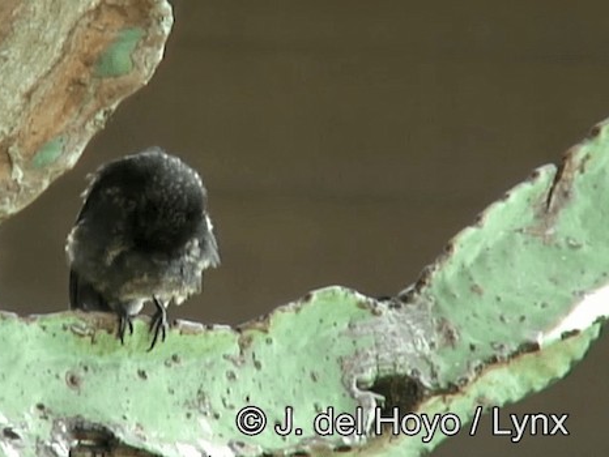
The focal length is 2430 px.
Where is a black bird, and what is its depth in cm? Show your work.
Pixel: (141, 239)
Opposite edges: (118, 336), (165, 153)
Size in pixels = sqrt((165 - 118)**2 + (336 - 153)**2) = 189 px
Real size ~ 9.5 cm
Depth = focal length * real size / size in pixels = 2430 * 9.5 / 189 = 122.1 cm
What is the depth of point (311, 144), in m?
1.574
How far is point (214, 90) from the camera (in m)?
1.571
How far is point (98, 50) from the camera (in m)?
0.819
